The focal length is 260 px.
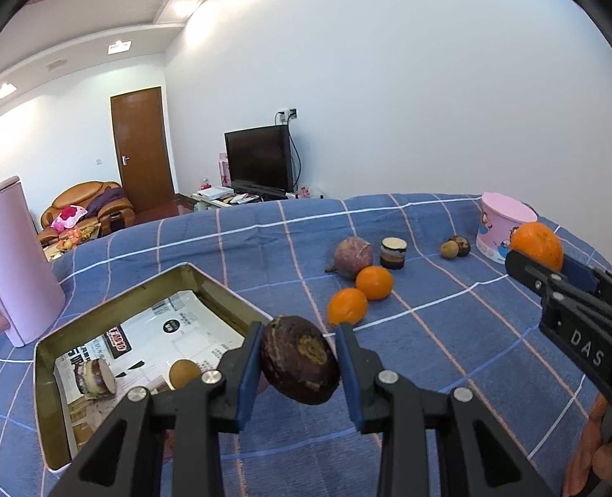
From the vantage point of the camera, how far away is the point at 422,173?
3.540ft

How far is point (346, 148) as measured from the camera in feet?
4.420

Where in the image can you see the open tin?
(42, 388)

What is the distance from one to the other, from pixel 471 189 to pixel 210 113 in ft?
8.214

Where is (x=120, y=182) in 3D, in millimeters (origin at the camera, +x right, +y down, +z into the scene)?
(-2886, -1094, 3118)

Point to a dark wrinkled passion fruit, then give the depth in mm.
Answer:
[300,361], 93 mm

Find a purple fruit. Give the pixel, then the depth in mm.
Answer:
(353, 251), 273 mm

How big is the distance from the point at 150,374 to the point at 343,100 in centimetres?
145.7

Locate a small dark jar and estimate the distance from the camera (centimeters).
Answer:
(393, 253), 30.5 centimeters

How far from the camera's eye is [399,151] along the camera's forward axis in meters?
1.126

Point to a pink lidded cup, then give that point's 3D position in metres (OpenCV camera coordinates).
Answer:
[502, 226], at (0.287, -0.037, 0.288)

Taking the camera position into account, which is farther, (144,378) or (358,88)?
(358,88)

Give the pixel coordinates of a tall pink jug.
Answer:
(13,264)

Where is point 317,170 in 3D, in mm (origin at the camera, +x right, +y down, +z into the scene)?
(76, -496, 1553)

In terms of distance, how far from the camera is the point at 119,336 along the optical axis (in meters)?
0.198

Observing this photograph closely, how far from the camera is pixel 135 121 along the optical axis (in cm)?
298.9

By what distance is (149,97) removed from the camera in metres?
2.998

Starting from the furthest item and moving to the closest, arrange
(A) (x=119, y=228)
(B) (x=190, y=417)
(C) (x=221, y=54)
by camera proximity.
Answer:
(A) (x=119, y=228) > (C) (x=221, y=54) > (B) (x=190, y=417)

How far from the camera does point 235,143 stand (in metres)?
1.828

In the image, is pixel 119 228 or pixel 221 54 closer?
pixel 221 54

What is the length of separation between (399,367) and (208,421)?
16.7 cm

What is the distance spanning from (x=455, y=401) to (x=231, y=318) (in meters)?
0.209

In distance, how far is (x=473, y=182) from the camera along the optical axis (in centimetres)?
90.7
